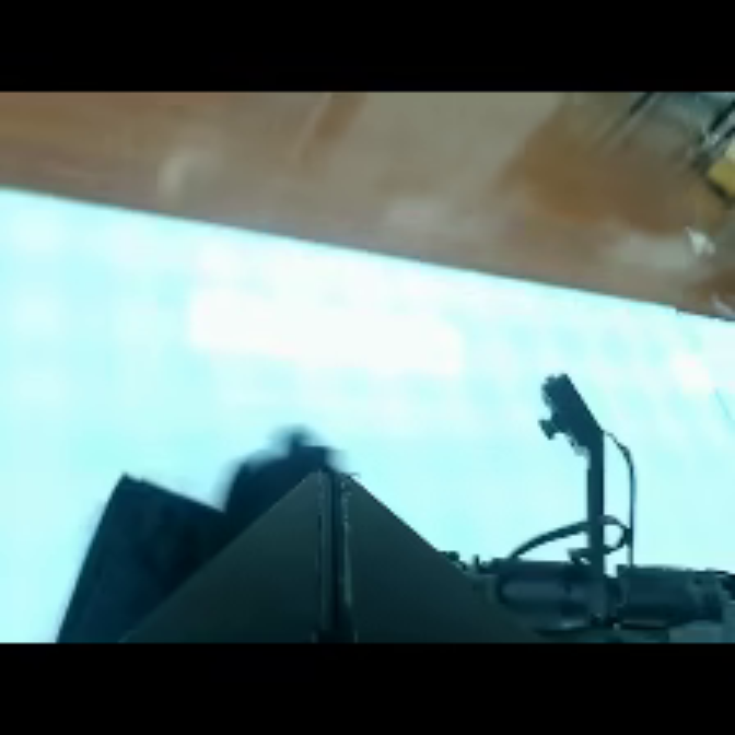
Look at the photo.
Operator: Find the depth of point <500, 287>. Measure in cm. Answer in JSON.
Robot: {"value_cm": 89.4}
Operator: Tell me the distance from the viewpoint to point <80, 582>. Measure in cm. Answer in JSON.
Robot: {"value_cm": 50.4}
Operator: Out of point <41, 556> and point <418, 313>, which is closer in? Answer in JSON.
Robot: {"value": "point <41, 556>"}
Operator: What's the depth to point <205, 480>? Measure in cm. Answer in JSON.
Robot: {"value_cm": 58.9}
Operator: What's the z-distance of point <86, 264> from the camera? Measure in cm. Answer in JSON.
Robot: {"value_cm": 64.5}
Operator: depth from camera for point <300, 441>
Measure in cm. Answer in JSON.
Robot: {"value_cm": 65.0}
